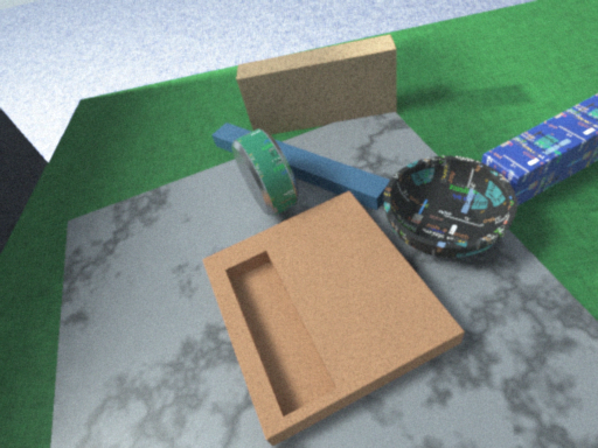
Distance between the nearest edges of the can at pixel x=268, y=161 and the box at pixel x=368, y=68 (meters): 0.079 m
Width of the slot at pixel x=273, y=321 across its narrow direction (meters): 0.042 m
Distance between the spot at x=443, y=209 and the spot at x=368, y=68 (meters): 0.188 m
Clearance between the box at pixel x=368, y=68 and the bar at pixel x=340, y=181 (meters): 0.010 m
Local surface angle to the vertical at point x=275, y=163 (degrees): 46°
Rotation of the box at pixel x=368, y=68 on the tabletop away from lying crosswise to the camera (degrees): 2°
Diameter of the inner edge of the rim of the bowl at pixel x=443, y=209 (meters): 0.099 m
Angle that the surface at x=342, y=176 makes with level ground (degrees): 0°
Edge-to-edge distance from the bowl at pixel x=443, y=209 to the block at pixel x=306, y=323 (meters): 0.008 m
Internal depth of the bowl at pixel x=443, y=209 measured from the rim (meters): 0.033 m
